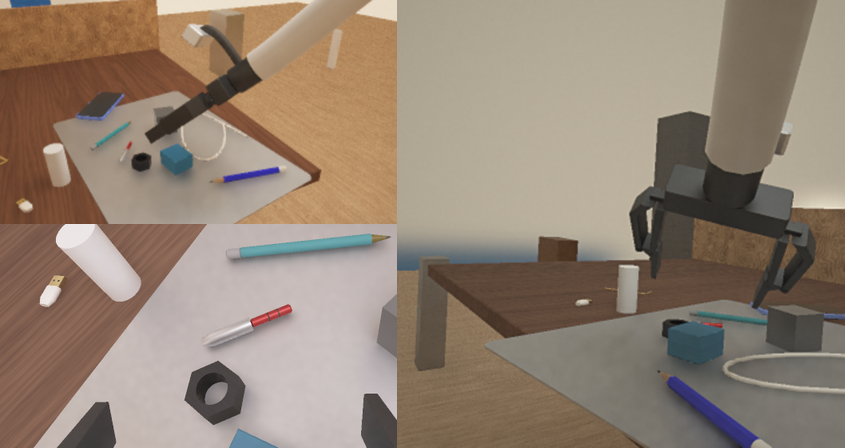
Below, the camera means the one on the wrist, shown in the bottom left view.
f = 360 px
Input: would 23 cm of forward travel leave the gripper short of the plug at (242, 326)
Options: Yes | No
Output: No
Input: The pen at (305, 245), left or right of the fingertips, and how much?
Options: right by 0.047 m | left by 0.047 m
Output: right by 0.047 m
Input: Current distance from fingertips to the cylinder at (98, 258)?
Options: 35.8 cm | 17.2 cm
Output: 17.2 cm
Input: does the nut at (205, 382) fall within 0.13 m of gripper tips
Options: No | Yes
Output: Yes
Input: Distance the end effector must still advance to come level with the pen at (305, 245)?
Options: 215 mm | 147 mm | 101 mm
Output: 147 mm
